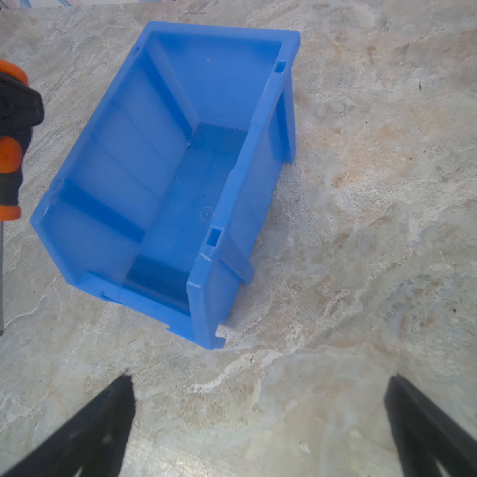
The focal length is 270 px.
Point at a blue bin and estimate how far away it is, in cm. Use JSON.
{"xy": [149, 214], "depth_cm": 30.9}
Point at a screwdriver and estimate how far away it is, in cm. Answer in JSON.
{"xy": [0, 153], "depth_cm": 14.6}
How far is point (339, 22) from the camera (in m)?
0.363
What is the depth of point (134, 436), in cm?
24.6
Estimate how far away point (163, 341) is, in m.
0.270
